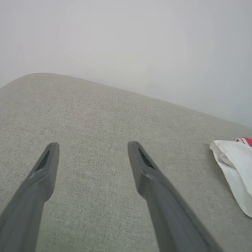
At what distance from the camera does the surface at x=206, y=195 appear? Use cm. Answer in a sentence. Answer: The estimated depth of the surface at x=206, y=195 from the camera is 23.5cm.
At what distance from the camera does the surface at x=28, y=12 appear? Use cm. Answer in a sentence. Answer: The estimated depth of the surface at x=28, y=12 from the camera is 48.0cm.
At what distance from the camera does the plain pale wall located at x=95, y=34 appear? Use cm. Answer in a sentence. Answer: The estimated depth of the plain pale wall located at x=95, y=34 from the camera is 51.0cm.
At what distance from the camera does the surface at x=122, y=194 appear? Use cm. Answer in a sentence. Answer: The estimated depth of the surface at x=122, y=194 from the camera is 20.1cm.
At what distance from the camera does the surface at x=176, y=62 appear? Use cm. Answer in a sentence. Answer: The estimated depth of the surface at x=176, y=62 from the camera is 55.1cm.
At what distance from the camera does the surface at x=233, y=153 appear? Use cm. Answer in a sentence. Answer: The estimated depth of the surface at x=233, y=153 from the camera is 27.3cm.
